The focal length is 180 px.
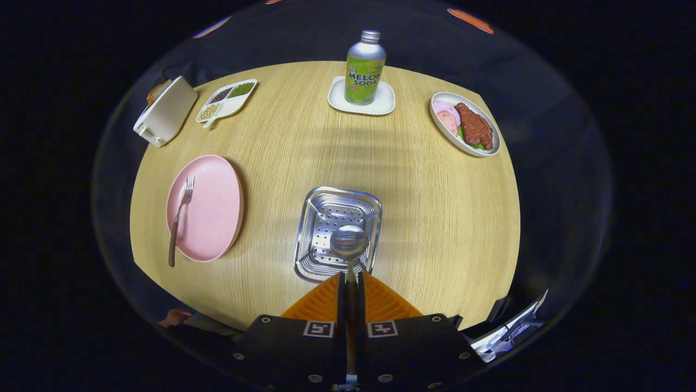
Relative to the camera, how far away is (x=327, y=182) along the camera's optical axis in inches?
10.82

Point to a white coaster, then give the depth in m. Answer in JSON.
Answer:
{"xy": [383, 103], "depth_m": 0.307}

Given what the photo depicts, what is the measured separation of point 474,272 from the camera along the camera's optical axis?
0.845 feet

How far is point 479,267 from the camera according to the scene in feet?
0.852

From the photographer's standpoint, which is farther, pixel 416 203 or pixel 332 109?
pixel 332 109

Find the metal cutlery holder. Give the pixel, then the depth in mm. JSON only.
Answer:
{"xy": [312, 218], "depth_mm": 258}

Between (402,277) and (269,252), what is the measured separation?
21.5cm

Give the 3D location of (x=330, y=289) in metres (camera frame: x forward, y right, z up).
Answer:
(0.111, -0.015, -0.069)

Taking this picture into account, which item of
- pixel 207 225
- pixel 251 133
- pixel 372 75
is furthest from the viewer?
pixel 251 133

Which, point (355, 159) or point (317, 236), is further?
point (355, 159)

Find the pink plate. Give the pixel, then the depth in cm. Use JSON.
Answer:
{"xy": [215, 209], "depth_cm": 24.4}

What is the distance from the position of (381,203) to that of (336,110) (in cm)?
22.5

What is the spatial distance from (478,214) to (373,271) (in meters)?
0.226

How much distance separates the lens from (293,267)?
9.73 inches

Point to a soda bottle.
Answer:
[365, 68]

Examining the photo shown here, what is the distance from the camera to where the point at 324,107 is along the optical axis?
30.5 cm

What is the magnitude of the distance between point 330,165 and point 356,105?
0.518ft

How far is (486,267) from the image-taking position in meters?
0.260

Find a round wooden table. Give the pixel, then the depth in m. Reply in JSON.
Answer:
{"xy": [435, 218], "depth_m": 0.271}

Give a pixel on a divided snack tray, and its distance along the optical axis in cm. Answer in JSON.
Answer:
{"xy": [225, 100], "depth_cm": 28.2}

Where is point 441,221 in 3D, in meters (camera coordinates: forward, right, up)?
(0.270, 0.148, -0.034)

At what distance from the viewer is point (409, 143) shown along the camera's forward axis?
0.961 ft

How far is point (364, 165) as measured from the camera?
0.283 m
